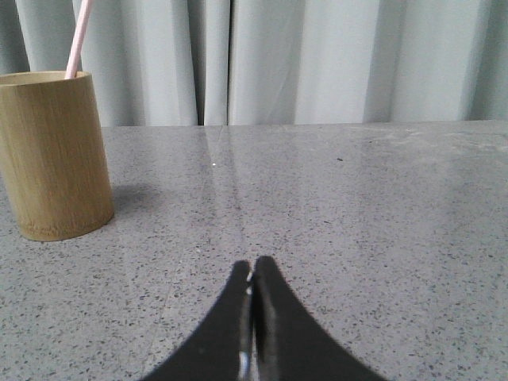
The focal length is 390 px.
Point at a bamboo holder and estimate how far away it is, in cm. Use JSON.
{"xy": [53, 168], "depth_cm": 30.3}
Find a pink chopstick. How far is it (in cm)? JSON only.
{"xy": [80, 28], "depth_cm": 34.7}
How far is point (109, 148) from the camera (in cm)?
57.1
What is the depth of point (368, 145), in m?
0.561
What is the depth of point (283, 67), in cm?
67.9
